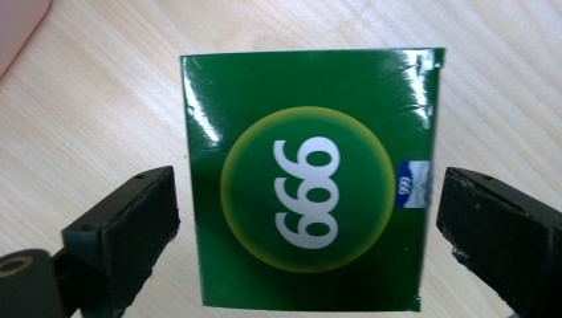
camera depth of the green box at 306,175 (meters):
0.09
the spot at 483,45 depth (meters):
0.15
depth to the spot at 538,20 (meters):
0.14
the spot at 285,70 vs the spot at 151,94 closest:
spot at 285,70
the spot at 56,105 depth (meters):
0.16
